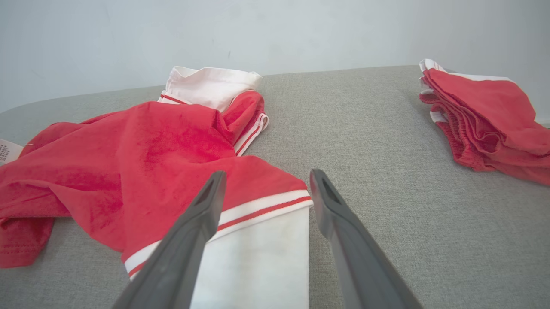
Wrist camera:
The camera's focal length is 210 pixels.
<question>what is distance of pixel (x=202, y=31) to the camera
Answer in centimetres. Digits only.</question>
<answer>49.7</answer>
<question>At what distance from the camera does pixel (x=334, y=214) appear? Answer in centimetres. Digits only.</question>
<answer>8.1</answer>
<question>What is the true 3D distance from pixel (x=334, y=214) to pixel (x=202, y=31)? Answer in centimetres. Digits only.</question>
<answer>57.9</answer>
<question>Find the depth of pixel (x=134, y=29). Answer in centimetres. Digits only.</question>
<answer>49.2</answer>
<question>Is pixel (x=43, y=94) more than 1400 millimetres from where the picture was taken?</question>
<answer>No</answer>
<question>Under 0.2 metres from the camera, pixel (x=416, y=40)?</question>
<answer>No</answer>
